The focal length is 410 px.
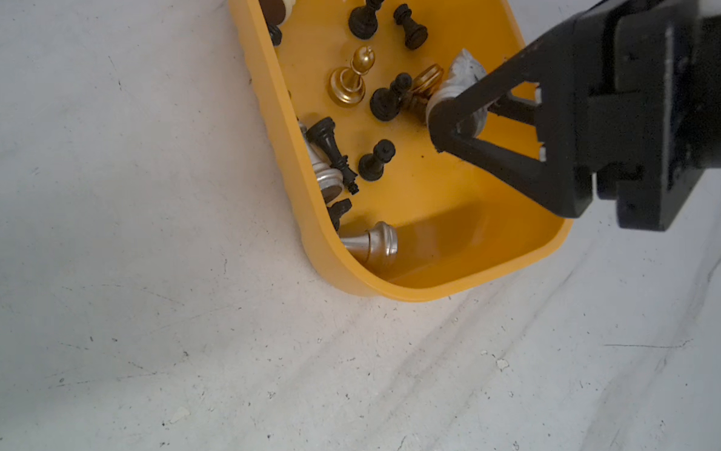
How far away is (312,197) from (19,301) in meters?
0.146

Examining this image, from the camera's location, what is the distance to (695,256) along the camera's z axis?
0.400 meters

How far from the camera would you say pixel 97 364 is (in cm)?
17.8

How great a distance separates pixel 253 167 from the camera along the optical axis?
0.787 feet

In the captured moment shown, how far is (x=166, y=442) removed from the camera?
0.183 m

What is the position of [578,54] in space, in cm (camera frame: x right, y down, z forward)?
(7.1, -5.3, 15.3)

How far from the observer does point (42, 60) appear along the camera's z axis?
7.94 inches

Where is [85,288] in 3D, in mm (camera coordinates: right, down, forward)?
(-137, 29, 184)

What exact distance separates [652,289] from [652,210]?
0.853 ft

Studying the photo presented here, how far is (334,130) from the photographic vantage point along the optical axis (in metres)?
0.266

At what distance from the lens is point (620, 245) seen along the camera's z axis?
361 mm

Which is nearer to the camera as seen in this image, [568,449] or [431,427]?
[431,427]

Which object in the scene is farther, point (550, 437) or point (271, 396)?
point (550, 437)

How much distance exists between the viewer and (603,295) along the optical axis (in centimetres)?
33.9

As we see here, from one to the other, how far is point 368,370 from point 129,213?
15.7cm

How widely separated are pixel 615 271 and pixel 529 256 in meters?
0.167

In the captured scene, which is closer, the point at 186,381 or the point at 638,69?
the point at 638,69
